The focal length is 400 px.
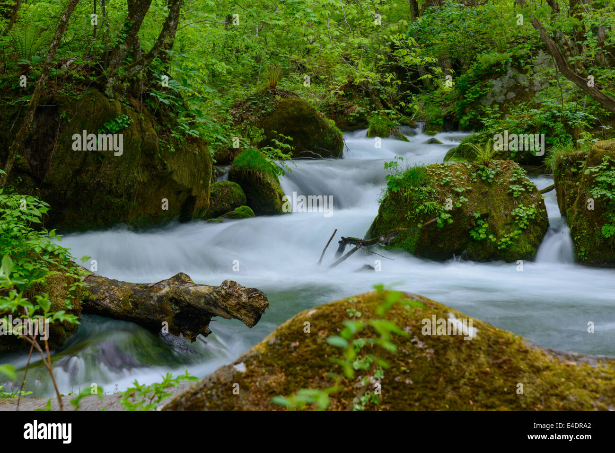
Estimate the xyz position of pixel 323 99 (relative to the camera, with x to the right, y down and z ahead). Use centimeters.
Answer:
(72, -559, 1761)

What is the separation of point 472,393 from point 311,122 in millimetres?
12342

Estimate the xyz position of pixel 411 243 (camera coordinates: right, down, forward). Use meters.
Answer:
(2.07, 0.34, 7.96)

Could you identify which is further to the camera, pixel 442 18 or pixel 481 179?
pixel 442 18

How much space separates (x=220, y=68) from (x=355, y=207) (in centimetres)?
690

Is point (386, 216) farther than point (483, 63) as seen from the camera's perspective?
No

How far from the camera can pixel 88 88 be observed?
21.8 feet

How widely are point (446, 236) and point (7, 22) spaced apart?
8610 mm

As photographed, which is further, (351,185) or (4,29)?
(351,185)

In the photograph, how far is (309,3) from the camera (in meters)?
7.31

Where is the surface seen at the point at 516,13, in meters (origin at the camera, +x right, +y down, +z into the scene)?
(5.16, -5.25, 9.90)

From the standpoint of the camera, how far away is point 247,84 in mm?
18547

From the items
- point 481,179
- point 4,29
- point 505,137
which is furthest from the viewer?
point 505,137

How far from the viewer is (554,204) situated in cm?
892

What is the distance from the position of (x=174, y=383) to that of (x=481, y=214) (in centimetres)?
718

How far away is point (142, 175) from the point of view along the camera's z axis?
23.8 feet

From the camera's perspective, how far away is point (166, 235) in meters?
8.27

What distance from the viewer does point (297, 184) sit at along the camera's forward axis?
11578 mm

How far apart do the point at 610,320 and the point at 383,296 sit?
5.13 metres

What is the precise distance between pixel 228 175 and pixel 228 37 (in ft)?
32.6

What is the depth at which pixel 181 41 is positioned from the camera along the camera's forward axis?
10.5 metres

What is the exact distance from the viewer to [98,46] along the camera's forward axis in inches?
263

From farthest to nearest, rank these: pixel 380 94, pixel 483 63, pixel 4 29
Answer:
pixel 380 94 > pixel 483 63 > pixel 4 29
